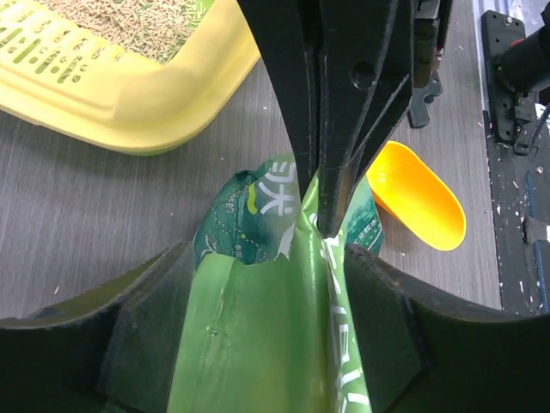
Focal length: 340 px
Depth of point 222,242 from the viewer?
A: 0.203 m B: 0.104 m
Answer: A
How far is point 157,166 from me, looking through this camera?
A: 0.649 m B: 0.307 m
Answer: B
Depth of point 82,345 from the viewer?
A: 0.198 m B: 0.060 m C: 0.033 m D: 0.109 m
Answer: B
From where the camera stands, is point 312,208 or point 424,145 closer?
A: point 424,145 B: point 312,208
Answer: B
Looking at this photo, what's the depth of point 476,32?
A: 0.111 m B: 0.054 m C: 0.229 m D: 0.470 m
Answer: D
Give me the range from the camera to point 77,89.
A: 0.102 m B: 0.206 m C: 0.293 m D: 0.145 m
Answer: B
